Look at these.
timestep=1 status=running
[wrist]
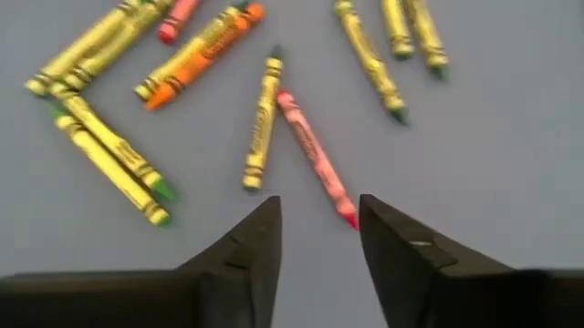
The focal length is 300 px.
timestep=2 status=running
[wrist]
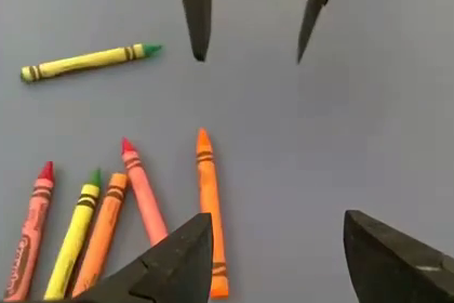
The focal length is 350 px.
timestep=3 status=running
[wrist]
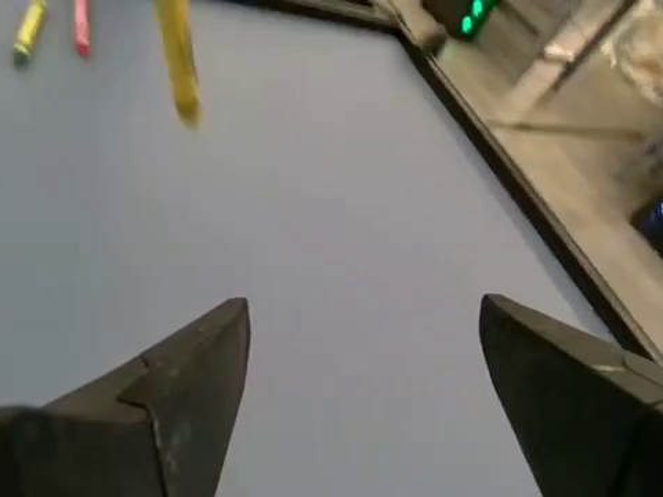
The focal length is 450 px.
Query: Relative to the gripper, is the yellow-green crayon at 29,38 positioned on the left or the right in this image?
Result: Left
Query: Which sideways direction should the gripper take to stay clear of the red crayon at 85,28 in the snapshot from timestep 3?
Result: Right
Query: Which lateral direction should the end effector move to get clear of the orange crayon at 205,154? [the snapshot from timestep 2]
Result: Right
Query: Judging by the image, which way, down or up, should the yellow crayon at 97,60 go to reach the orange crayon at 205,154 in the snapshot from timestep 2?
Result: Down
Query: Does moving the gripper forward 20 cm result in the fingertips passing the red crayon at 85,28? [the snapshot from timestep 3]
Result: No
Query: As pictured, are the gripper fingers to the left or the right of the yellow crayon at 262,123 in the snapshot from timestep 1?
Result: Right
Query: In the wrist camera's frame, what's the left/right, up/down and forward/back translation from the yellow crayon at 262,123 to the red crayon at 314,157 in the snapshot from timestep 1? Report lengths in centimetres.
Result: 3.0 cm to the right, 1.9 cm down, 0.0 cm forward
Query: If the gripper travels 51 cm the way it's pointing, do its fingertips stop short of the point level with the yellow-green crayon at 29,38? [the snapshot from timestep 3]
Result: No
